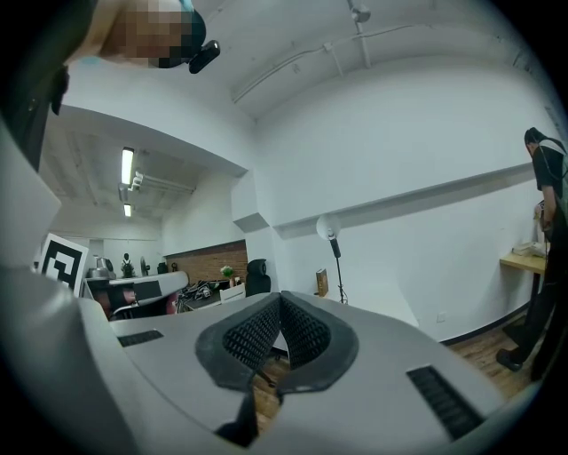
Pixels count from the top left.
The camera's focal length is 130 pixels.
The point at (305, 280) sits 1.31 m from the camera.
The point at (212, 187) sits 2.28 m from the camera.
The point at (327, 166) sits 1.11 m from the camera.
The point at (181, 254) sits 3.39 m from the camera.
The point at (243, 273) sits 1.83 m from the camera.
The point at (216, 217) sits 2.12 m from the camera.
